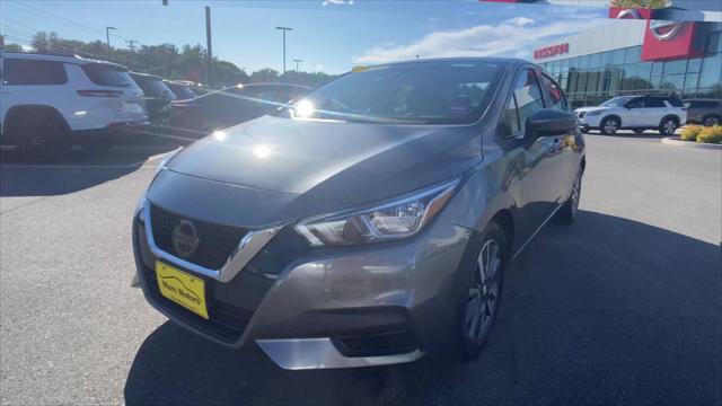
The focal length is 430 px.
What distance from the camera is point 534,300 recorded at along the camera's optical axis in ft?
9.95

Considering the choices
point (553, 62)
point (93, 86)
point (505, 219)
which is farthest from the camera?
point (553, 62)

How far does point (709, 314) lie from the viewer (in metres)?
2.91

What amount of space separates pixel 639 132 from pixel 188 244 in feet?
74.0

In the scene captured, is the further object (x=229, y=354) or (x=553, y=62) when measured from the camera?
(x=553, y=62)

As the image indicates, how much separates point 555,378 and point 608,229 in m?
3.10

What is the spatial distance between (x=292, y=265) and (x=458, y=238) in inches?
28.7

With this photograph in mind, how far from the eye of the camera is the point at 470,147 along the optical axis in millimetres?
2211

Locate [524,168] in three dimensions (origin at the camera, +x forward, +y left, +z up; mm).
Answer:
(2695, -1017, 215)

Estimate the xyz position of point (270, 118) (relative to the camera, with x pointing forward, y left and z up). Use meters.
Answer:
(3.08, 0.65, 0.60)

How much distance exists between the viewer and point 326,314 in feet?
5.51

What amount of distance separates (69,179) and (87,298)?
4554mm

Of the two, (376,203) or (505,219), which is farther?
(505,219)

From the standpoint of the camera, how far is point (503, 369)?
228 cm

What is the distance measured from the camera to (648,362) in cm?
236

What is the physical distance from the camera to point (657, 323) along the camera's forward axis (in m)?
2.78

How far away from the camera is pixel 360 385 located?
210 centimetres

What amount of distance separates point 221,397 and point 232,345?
403mm

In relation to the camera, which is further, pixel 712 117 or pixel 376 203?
pixel 712 117

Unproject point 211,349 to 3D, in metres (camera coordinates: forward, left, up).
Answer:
(2.38, 0.82, -0.80)

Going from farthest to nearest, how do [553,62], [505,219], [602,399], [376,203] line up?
[553,62] → [505,219] → [602,399] → [376,203]

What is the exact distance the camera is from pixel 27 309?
108 inches

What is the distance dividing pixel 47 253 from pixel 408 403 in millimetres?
3367
